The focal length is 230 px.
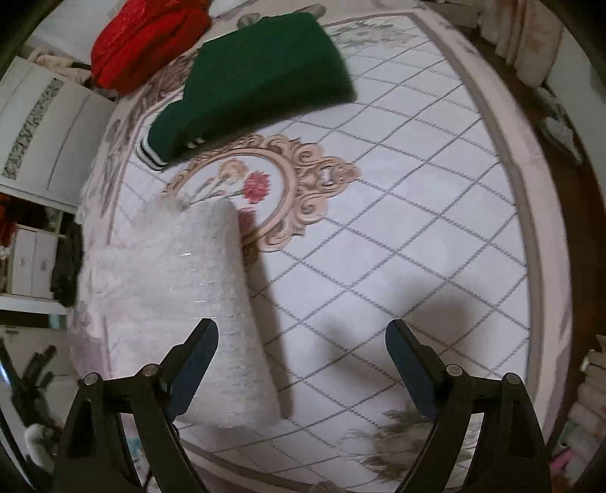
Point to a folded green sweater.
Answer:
(264, 72)

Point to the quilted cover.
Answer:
[398, 227]

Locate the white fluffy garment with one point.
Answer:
(177, 303)

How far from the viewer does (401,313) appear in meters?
0.209
